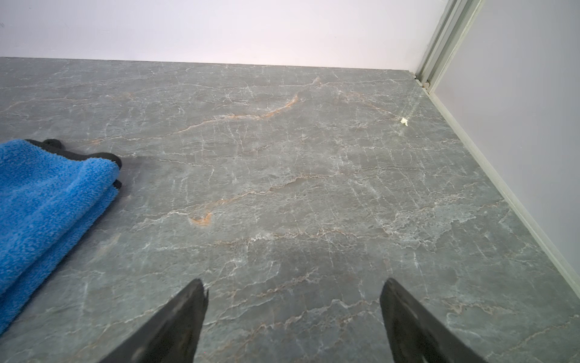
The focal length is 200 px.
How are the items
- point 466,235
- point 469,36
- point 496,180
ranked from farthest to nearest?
point 469,36 > point 496,180 > point 466,235

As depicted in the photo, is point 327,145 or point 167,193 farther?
point 327,145

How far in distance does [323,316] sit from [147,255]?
0.487ft

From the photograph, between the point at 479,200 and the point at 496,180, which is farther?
the point at 496,180

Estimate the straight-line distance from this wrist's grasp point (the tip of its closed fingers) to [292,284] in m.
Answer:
0.069

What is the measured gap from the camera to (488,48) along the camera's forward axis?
31.0 cm

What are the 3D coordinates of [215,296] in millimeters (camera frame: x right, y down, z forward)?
(-55, 82, 152)

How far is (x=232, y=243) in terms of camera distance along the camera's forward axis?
0.585 ft

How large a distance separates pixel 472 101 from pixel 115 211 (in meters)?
0.504

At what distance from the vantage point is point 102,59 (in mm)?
381

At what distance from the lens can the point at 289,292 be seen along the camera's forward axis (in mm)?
155

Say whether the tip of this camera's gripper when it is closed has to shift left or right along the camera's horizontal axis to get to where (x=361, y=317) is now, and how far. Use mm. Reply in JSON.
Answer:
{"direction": "right", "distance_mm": 47}

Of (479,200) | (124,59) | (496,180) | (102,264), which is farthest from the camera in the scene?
(124,59)

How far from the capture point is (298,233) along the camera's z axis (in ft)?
0.606

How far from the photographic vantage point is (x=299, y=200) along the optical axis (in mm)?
207

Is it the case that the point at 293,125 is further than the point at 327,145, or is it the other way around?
the point at 293,125

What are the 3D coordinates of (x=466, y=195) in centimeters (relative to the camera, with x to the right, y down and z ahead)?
(18.9, 1.6, 21.6)

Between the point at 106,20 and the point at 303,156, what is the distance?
40.2cm

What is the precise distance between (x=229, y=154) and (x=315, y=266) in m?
0.156

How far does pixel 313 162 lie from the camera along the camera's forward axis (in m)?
0.241

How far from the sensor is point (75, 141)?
25.6cm

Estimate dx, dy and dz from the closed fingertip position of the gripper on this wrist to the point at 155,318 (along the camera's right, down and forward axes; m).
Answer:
(-0.050, -0.007, -0.026)

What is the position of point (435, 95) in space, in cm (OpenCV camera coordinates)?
(28.2, -15.0, 39.0)

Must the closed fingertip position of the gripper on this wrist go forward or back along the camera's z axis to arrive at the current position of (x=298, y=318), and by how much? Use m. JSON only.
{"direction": "forward", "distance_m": 0.050}

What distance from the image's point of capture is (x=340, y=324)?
143 millimetres

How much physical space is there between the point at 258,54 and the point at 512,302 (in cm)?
43.6

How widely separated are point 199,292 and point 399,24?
0.446 meters
